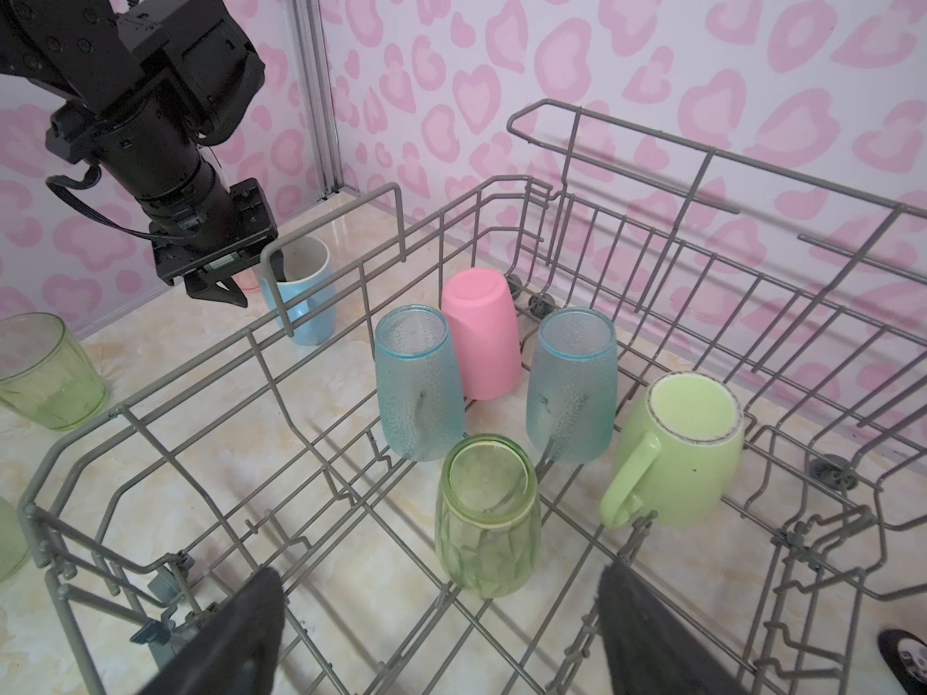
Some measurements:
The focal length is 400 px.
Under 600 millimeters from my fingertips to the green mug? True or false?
true
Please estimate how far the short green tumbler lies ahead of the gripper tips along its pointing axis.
Looks like 253 millimeters.
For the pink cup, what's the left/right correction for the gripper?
Roughly 43 millimeters to the right for the pink cup.
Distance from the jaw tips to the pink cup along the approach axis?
Roughly 266 millimeters.
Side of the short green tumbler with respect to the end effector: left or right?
Hmm, left.
